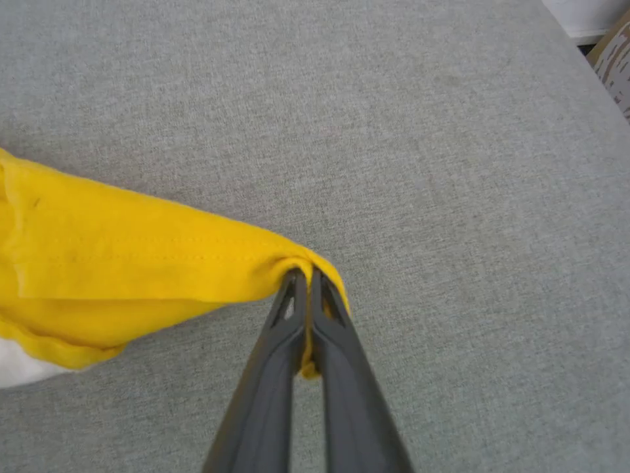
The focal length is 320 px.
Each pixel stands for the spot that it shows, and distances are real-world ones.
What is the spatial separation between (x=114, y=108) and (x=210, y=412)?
0.166m

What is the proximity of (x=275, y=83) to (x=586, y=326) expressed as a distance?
0.212 m

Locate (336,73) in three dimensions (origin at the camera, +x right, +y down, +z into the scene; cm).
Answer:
(1.3, -9.9, 19.7)

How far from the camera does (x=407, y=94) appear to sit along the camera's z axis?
19.7 centimetres

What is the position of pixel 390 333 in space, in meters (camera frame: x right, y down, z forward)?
(0.035, 0.045, 0.152)

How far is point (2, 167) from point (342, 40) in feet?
0.634

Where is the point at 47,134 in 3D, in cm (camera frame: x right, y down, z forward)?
(-14.5, -5.5, 16.8)

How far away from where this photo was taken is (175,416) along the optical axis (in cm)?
13.7

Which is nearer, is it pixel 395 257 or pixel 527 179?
pixel 395 257

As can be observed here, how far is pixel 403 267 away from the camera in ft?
0.529

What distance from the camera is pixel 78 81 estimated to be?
181 mm

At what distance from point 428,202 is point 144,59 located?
0.186 meters

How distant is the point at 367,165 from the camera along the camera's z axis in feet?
0.579

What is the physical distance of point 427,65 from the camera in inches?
8.17

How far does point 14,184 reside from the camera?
4.48 inches

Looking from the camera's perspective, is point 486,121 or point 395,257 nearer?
point 395,257

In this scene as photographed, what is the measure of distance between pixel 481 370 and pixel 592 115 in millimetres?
187

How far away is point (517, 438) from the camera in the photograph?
0.477 ft

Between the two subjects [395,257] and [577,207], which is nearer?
[395,257]

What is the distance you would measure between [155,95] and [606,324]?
0.892 feet

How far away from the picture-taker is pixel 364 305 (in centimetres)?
15.4
